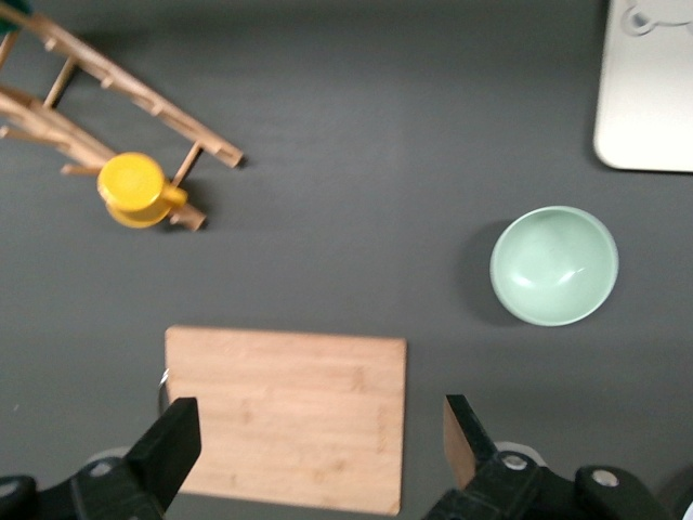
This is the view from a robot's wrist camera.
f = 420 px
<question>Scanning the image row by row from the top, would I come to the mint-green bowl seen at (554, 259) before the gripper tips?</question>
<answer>yes</answer>
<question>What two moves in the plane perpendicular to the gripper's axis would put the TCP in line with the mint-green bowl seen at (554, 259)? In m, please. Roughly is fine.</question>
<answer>0.26 to the right, 0.04 up</answer>
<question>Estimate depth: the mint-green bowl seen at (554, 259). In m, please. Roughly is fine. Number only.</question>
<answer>0.51</answer>
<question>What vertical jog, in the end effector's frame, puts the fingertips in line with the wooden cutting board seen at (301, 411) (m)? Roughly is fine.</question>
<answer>0.17 down</answer>
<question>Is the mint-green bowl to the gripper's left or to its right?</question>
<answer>right</answer>
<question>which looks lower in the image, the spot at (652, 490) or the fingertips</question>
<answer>the spot at (652, 490)</answer>
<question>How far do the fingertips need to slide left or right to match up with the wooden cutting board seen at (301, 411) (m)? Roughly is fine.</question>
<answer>0.06 to the left</answer>
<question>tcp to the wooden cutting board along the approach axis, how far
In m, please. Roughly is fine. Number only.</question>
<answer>0.39</answer>
